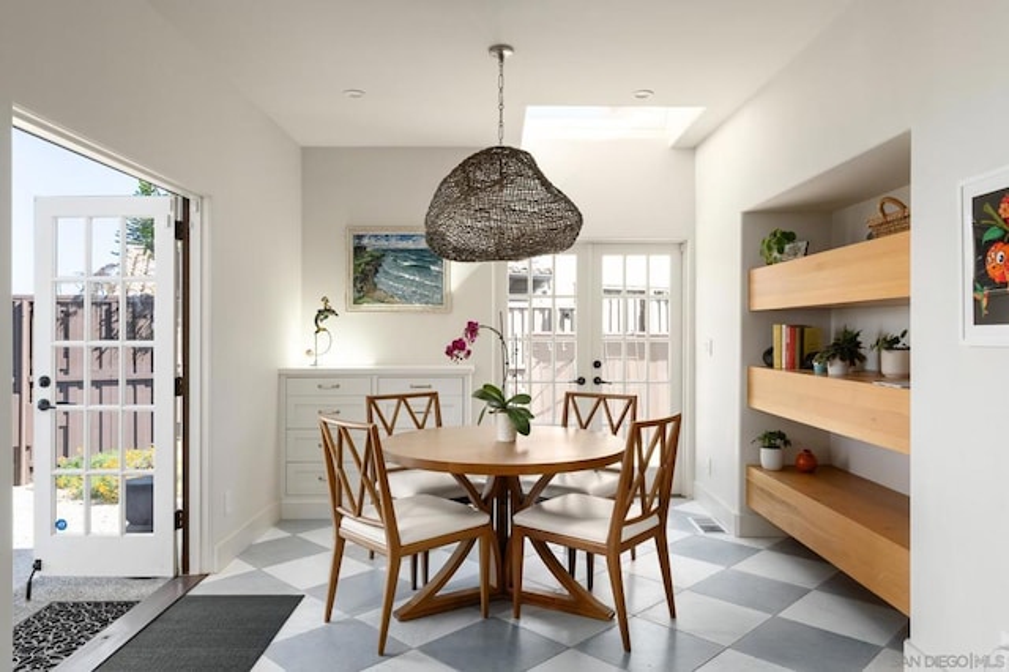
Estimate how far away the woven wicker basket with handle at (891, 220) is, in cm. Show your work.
Opposite edges: (867, 221), (909, 221)
Actual span ~ 18.3 cm
Span in pixels = 909 - 867 = 42 px
Focal length ~ 650 px
Depth = focal length * actual span / span in pixels = 650 * 18.3 / 42 = 283.2 cm
